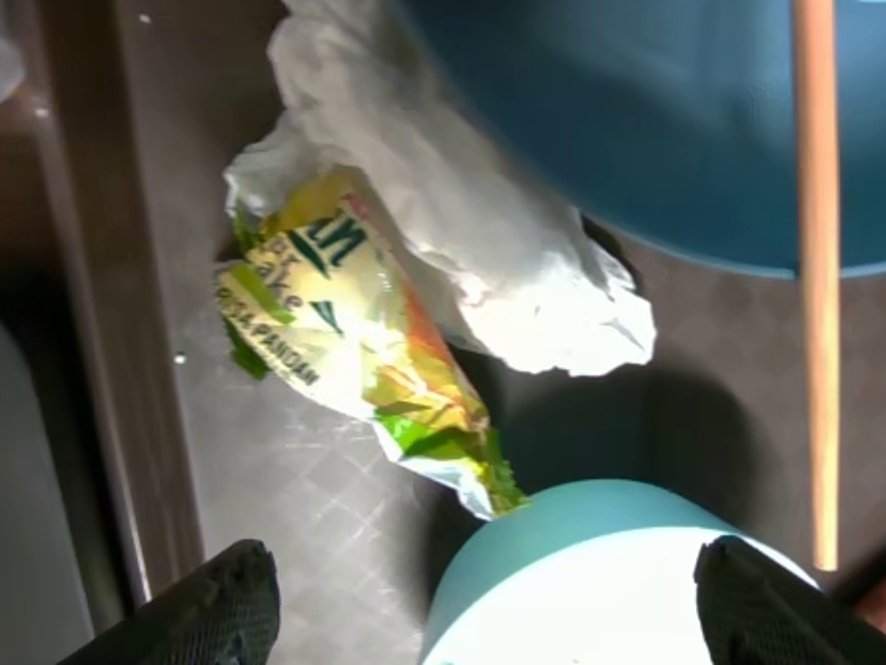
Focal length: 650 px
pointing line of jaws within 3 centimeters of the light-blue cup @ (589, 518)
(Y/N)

N

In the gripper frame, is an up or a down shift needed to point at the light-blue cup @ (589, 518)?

down

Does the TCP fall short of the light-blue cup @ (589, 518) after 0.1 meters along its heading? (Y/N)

N

